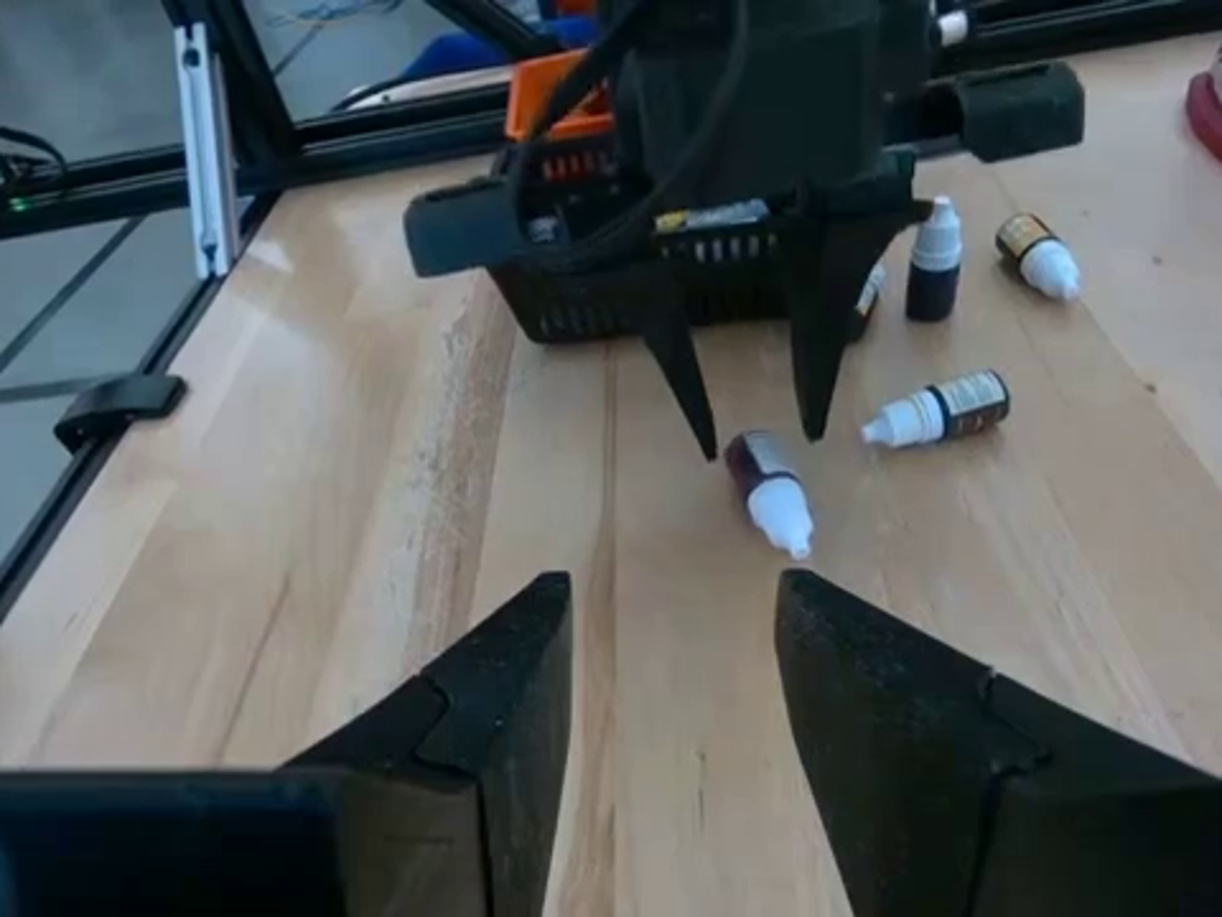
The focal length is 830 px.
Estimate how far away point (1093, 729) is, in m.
0.06
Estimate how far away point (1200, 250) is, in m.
0.34
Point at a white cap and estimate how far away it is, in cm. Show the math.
Position in the image: (1050, 268)
Edges: (1031, 249), (1077, 296)
Size in the image = sqrt((1077 - 1031)^2 + (296 - 249)^2) = 66 px
Real size ≈ 2.6 cm
Distance from the camera = focal length * real size / size in the image = 830 * 2.6 / 66 = 32.7 cm
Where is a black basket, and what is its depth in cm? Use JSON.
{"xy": [709, 268], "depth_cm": 33.4}
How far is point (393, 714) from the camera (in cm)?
6.7
